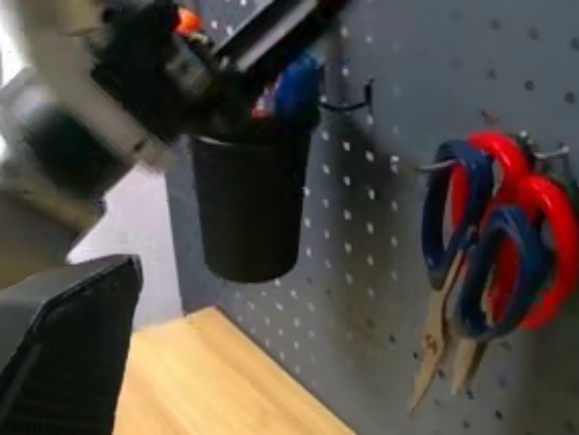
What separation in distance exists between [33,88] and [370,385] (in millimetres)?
391

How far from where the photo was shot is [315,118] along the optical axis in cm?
46.2

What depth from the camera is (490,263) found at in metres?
0.355

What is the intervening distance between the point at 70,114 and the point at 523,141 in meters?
0.208

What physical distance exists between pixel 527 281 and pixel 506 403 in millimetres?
161

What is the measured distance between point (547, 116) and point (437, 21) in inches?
3.23

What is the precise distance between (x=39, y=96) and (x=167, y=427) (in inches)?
15.33

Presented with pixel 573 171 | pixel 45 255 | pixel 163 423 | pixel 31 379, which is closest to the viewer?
pixel 31 379

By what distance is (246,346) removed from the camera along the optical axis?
70.3cm

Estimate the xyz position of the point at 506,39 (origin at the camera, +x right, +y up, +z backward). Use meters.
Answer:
(0.104, 0.085, -0.378)

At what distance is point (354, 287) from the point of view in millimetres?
580

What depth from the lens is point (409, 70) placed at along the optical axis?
444mm

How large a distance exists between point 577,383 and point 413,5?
21.7cm

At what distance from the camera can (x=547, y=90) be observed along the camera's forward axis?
0.366 m

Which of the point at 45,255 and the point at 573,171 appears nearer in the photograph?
the point at 45,255

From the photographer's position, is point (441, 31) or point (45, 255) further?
point (441, 31)

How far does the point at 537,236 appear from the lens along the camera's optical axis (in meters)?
0.338

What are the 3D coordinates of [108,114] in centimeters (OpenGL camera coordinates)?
(-6.6, 3.8, -29.9)

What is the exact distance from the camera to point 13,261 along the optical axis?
0.985 ft

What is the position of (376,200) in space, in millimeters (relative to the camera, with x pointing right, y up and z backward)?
(57, 11, -513)

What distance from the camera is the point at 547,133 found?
0.373m

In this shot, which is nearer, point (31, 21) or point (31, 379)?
point (31, 379)

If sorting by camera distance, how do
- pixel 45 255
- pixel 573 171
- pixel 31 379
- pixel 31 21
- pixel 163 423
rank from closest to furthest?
pixel 31 379
pixel 31 21
pixel 45 255
pixel 573 171
pixel 163 423
